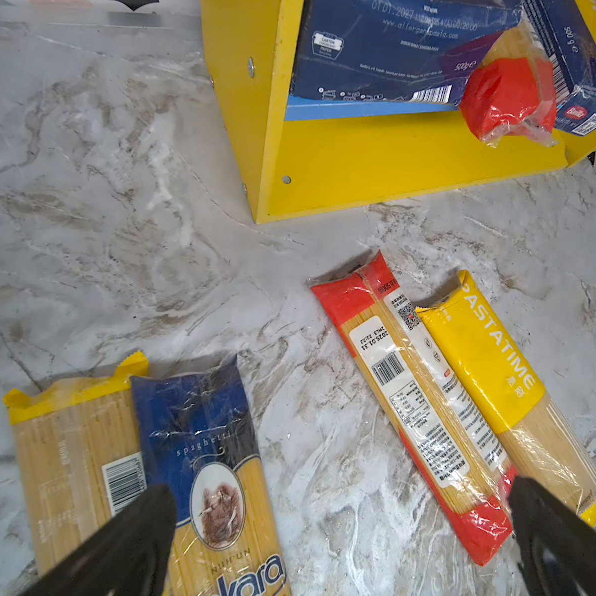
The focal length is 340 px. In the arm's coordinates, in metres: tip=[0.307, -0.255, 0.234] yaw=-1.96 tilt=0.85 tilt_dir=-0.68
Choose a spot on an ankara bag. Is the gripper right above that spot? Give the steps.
Ankara bag: pixel (209, 464)
Where the gripper would land: (263, 462)
Error right in the picture ≈ -0.043 m
Error up in the picture ≈ 0.001 m
Picture right, in the arm's axes = (cos(yaw), sin(yaw)) = (cos(-1.96), sin(-1.96)) = (-0.379, -0.925)
Picture up, in the arm's axes = (-sin(yaw), cos(yaw)) = (0.925, -0.379)
Move = error right · picture right + error up · picture up = -0.043 · (-0.379, -0.925) + 0.001 · (0.925, -0.379) = (0.017, 0.039) m
New position = tip + move = (0.307, -0.255) + (0.017, 0.039) = (0.324, -0.216) m
Distance to move = √(0.017² + 0.039²) = 0.043 m
Lined up (within 0.02 m)? 0.043 ≥ 0.02, so no
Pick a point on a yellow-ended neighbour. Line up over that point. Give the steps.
Yellow-ended neighbour: pixel (73, 464)
Where the gripper would land: (263, 462)
Error right in the picture ≈ -0.130 m
Error up in the picture ≈ 0.004 m
Picture right, in the arm's axes = (cos(yaw), sin(yaw)) = (cos(-1.96), sin(-1.96)) = (-0.379, -0.925)
Picture up, in the arm's axes = (-sin(yaw), cos(yaw)) = (0.925, -0.379)
Move = error right · picture right + error up · picture up = -0.130 · (-0.379, -0.925) + 0.004 · (0.925, -0.379) = (0.053, 0.119) m
New position = tip + move = (0.307, -0.255) + (0.053, 0.119) = (0.360, -0.136) m
Distance to move = √(0.053² + 0.119²) = 0.130 m
Lined up before the move (within 0.02 m)? 0.130 ≥ 0.02, so no
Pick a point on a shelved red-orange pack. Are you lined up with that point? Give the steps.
Shelved red-orange pack: pixel (507, 100)
Where the gripper would land: (263, 462)
Error right in the picture ≈ 0.142 m
Error up in the picture ≈ 0.234 m
Picture right, in the arm's axes = (cos(yaw), sin(yaw)) = (cos(-1.96), sin(-1.96)) = (-0.379, -0.925)
Picture up, in the arm's axes = (-sin(yaw), cos(yaw)) = (0.925, -0.379)
Move = error right · picture right + error up · picture up = 0.142 · (-0.379, -0.925) + 0.234 · (0.925, -0.379) = (0.163, -0.220) m
New position = tip + move = (0.307, -0.255) + (0.163, -0.220) = (0.470, -0.475) m
Distance to move = √(0.163² + (-0.220)²) = 0.274 m
Lined up (within 0.02 m)? 0.274 ≥ 0.02, so no
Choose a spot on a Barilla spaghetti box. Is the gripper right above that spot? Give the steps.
Barilla spaghetti box: pixel (583, 87)
Where the gripper would land: (263, 462)
Error right in the picture ≈ 0.210 m
Error up in the picture ≈ 0.259 m
Picture right, in the arm's axes = (cos(yaw), sin(yaw)) = (cos(-1.96), sin(-1.96)) = (-0.379, -0.925)
Picture up, in the arm's axes = (-sin(yaw), cos(yaw)) = (0.925, -0.379)
Move = error right · picture right + error up · picture up = 0.210 · (-0.379, -0.925) + 0.259 · (0.925, -0.379) = (0.160, -0.292) m
New position = tip + move = (0.307, -0.255) + (0.160, -0.292) = (0.467, -0.547) m
Distance to move = √(0.160² + (-0.292)²) = 0.333 m
Lined up (within 0.02 m)? 0.333 ≥ 0.02, so no
